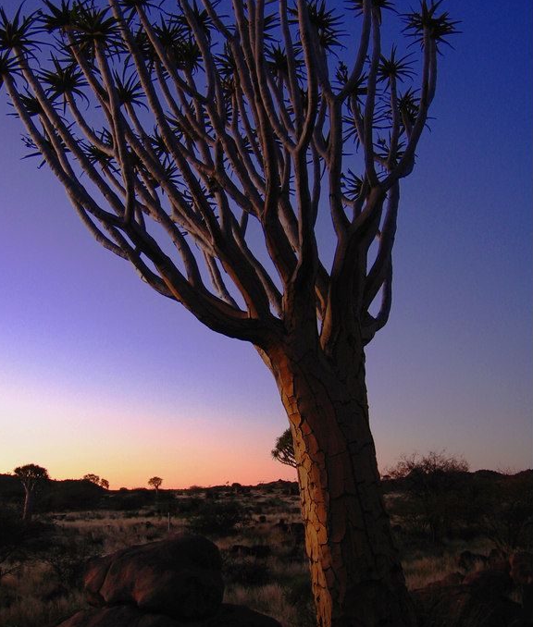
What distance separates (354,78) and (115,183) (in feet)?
9.10

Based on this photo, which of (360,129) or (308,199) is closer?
(308,199)

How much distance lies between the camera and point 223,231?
6.16 metres

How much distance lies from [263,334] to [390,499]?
916 inches

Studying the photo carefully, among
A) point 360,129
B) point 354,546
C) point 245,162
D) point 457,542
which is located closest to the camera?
point 354,546

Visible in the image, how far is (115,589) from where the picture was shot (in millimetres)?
5754

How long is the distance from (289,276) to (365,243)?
0.82m

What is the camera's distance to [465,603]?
22.5 ft

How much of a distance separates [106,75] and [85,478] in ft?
138

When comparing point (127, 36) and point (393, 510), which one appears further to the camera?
point (393, 510)

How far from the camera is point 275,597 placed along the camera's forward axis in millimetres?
10200

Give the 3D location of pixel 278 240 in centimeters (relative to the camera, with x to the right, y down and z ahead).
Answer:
(11, -65, 605)

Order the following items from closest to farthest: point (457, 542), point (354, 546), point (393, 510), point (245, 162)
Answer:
point (354, 546), point (245, 162), point (457, 542), point (393, 510)

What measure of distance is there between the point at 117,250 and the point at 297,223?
67.3 inches

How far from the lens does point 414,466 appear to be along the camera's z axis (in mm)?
21142

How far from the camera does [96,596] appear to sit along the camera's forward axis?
19.4ft

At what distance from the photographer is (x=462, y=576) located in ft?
30.2

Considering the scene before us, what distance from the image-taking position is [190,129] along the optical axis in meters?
6.91

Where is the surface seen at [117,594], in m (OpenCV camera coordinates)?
(-1.28, 2.41, 5.71)

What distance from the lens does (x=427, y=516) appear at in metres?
17.6

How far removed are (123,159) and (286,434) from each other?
19359mm

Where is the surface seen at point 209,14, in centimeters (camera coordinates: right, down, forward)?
(-58, -305, 684)
